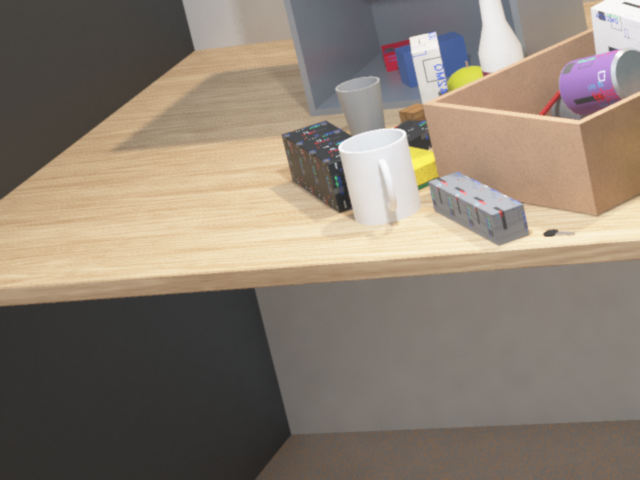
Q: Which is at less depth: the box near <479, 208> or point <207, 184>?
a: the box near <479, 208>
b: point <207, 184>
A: a
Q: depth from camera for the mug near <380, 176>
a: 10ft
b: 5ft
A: a
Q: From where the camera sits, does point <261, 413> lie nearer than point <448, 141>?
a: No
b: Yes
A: a
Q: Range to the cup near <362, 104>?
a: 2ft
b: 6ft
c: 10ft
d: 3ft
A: c
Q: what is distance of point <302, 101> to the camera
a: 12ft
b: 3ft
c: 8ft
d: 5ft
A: a
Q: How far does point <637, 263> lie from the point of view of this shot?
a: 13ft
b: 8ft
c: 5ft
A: a
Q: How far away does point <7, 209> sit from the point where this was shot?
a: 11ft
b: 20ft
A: a
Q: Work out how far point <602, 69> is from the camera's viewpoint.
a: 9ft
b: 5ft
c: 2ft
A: a
